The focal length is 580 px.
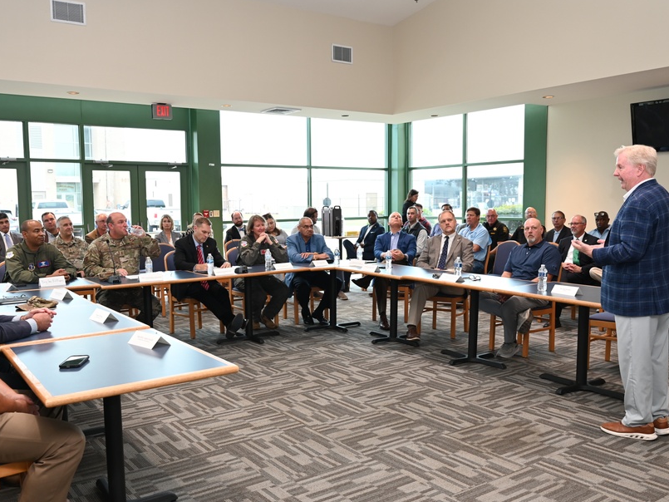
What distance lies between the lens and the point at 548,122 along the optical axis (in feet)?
32.2

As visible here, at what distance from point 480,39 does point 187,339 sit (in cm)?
577

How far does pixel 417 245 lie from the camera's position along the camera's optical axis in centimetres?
777

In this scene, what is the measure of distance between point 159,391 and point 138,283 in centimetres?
115

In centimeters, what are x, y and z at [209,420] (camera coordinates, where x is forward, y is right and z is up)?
(399, -86, -117)

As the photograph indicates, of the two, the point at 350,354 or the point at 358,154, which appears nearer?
the point at 350,354

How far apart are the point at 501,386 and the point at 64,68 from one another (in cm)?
598

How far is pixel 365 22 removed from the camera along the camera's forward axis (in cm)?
940

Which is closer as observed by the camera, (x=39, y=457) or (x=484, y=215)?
(x=39, y=457)

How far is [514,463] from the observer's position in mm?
3307

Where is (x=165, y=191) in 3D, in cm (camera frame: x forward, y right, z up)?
(1094, -318, 112)

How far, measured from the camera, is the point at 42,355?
2732 mm

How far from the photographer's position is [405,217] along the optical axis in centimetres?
987

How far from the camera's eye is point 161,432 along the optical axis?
3.76 m

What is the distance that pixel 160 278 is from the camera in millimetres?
5649

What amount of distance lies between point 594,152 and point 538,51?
223 centimetres

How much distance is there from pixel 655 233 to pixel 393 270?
3.06 m

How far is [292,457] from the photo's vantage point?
3.38 metres

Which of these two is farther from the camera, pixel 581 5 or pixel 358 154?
pixel 358 154

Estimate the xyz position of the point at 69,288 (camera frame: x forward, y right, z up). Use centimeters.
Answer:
(505, -233, -33)

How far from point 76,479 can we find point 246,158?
8866 millimetres

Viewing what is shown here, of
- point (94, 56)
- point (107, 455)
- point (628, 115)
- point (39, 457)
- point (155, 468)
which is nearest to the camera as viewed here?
point (39, 457)

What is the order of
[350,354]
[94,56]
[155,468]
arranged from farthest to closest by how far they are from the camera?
[94,56] > [350,354] > [155,468]
